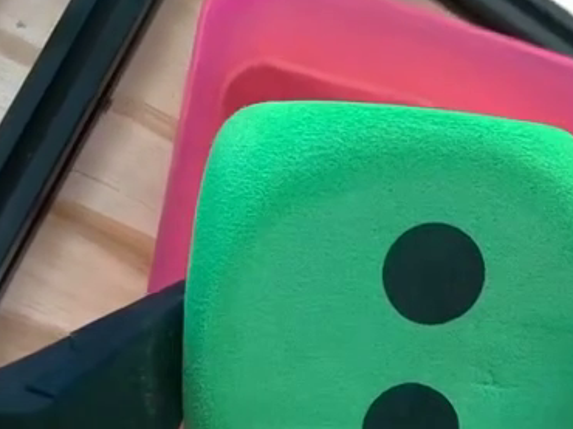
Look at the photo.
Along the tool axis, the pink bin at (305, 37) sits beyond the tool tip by one hundred one millimetres.
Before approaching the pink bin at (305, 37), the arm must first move twenty-seven millimetres to the left and fifty millimetres up.
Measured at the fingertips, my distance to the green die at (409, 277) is twenty-seven millimetres.
